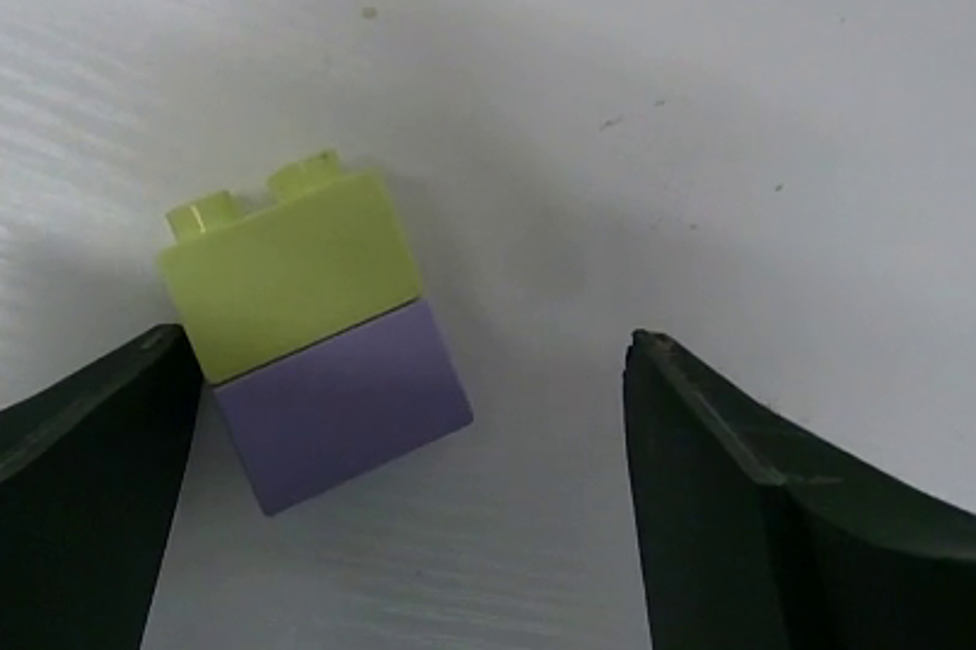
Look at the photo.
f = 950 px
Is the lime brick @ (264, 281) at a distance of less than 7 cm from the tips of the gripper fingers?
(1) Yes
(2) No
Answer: 1
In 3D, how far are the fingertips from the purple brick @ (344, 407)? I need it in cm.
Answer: 1.7 cm
